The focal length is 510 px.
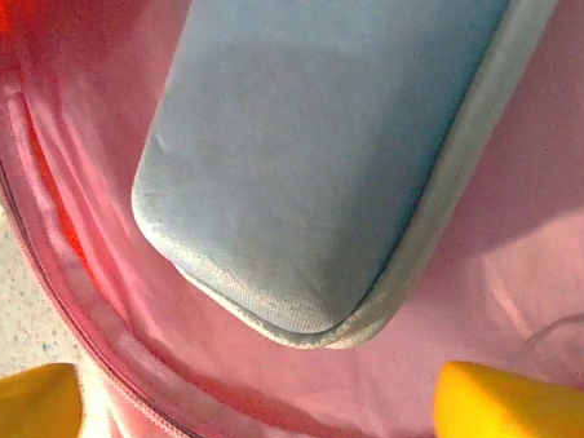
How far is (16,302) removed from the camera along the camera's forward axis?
0.969ft

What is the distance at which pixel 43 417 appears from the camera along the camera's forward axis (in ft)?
0.252

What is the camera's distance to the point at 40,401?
0.076m

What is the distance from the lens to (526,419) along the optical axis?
72 millimetres

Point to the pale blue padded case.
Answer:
(339, 80)
